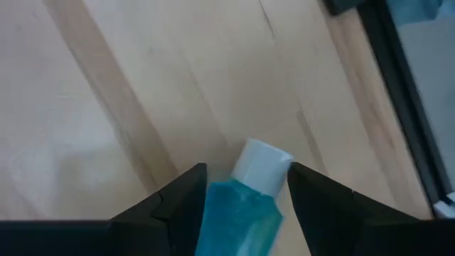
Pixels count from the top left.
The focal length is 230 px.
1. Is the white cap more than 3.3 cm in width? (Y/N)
N.
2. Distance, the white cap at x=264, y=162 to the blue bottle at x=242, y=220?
2.6 cm.
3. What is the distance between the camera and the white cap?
10.1 cm.
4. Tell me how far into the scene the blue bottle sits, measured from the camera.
9.6 cm.
